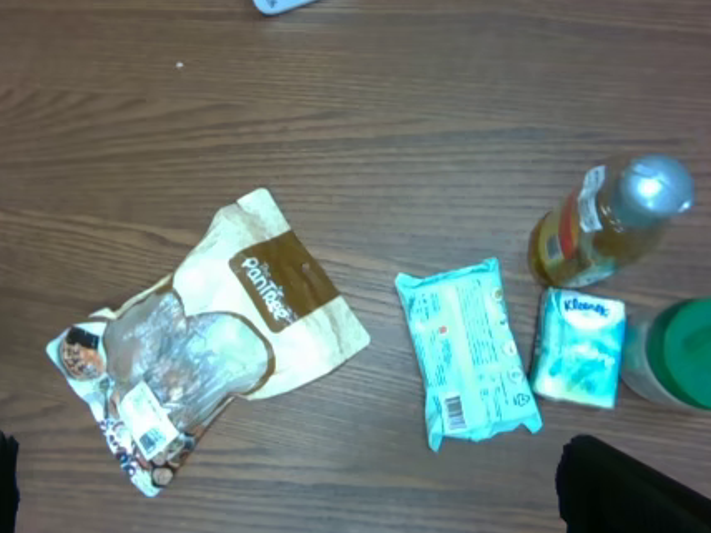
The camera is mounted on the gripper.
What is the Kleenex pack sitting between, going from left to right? It sits between a larger teal packet on its left and a green-lidded jar on its right.
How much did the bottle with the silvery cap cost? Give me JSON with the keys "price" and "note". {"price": null, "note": "The photo doesn't show what the bottle cost, so I can't tell."}
Depth-wise, the spot at pixel (595, 405) or the spot at pixel (100, 234): which comes first? Tell me briefly. The closer one is the spot at pixel (595, 405).
How much farther into the scene does the snack bag seen at (215, 341) lie than the spot at pixel (623, 220)? Tell me briefly. I'd say 12.5 cm.
what is distance between the small Kleenex pack seen at (580, 349) and the snack bag seen at (215, 341)
Tell me briefly. 26.2 cm or so.
The small Kleenex pack seen at (580, 349) or the bottle seen at (605, 223): which one is farther away from the camera? Tell me briefly. The small Kleenex pack lies farther out.
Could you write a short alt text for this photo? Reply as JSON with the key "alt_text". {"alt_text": "A brown and cream food bag, two teal packs, an amber bottle and a green-lidded jar on a dark wooden table, seen from above."}
